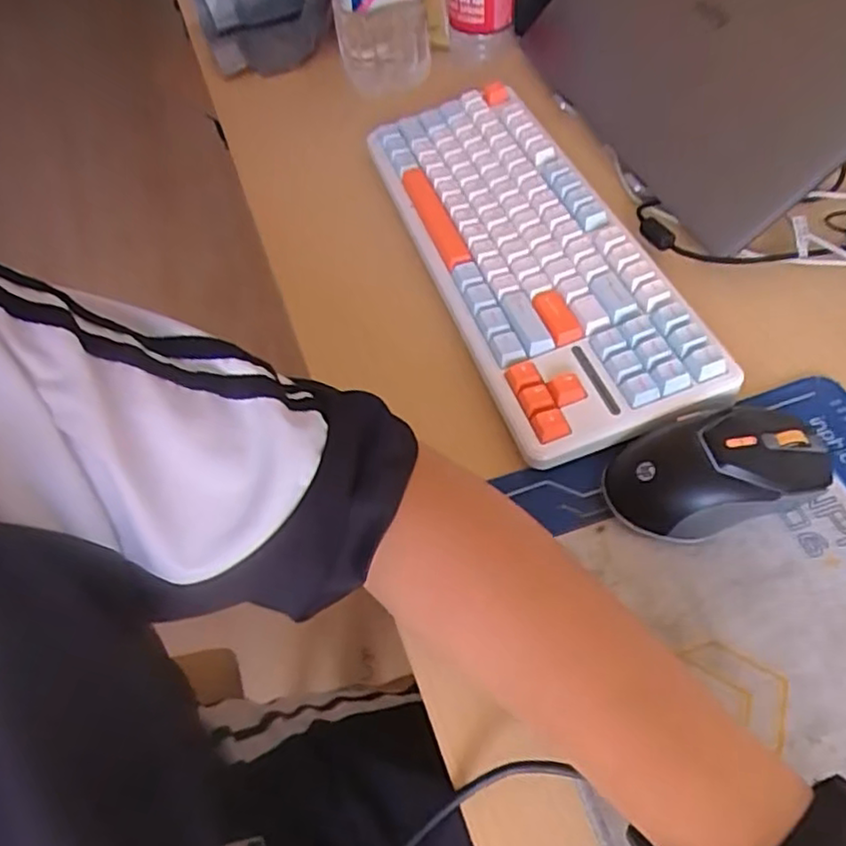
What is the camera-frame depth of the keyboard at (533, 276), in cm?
47.4
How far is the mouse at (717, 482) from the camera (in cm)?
36.2
